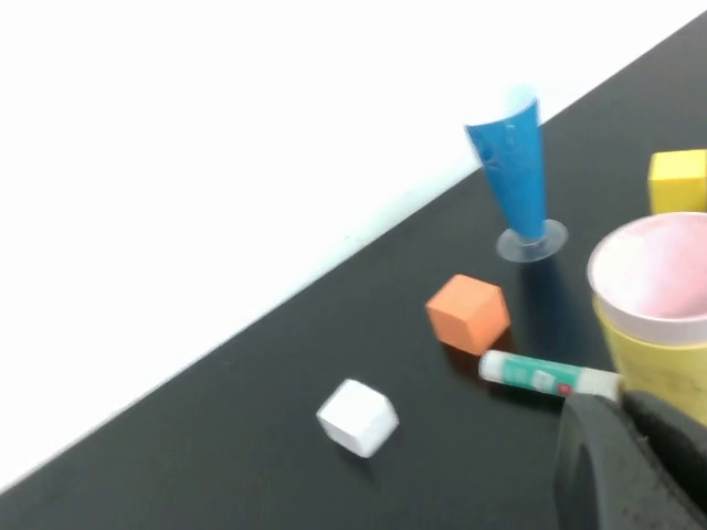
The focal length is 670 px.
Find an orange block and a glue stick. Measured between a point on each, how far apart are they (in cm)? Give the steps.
Orange block: pixel (467, 311), depth ≈ 44.9 cm
Glue stick: pixel (499, 367), depth ≈ 42.7 cm
Offset in the image plane ≈ 3.7 cm
Depth offset = 44.9 − 42.7 = 2.2 cm
Total distance = √(offset in the image plane² + depth offset²) = √(3.7² + 2.2²) = 4.3 cm
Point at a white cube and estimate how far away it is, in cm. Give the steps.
Pixel: (359, 419)
Edge pixels: (332, 395), (384, 439)
Apparent size = √((384 − 332)² + (439 − 395)²) = 68 px
Actual size ≈ 4.5 cm
Depth = focal length × actual size / apparent size = 670 × 4.5 / 68 = 44.3 cm
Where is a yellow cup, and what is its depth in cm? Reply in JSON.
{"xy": [671, 372], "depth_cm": 31.6}
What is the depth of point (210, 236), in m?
0.56
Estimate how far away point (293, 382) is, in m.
0.52
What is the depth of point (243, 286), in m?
0.60
